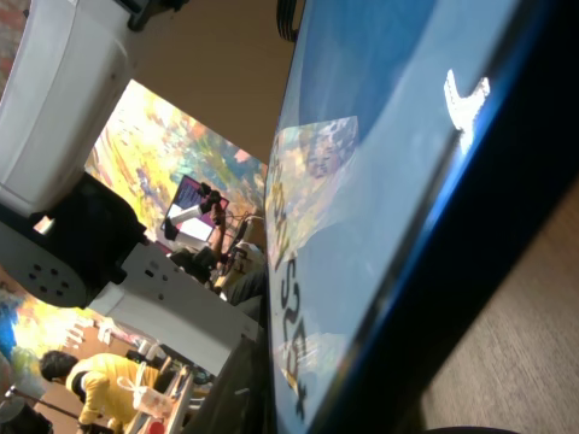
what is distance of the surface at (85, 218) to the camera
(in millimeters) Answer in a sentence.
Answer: The estimated depth of the surface at (85, 218) from the camera is 310 mm.
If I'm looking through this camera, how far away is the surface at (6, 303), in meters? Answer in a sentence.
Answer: The surface at (6, 303) is at a depth of 3.066 m.
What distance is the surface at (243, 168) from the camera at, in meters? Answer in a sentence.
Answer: The estimated depth of the surface at (243, 168) from the camera is 2.656 m.
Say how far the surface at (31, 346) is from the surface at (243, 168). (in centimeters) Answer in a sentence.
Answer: The actual distance between the surface at (31, 346) and the surface at (243, 168) is close to 241.6 cm.
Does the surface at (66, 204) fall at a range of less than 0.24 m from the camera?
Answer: No.
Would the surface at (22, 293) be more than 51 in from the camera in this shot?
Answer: Yes.
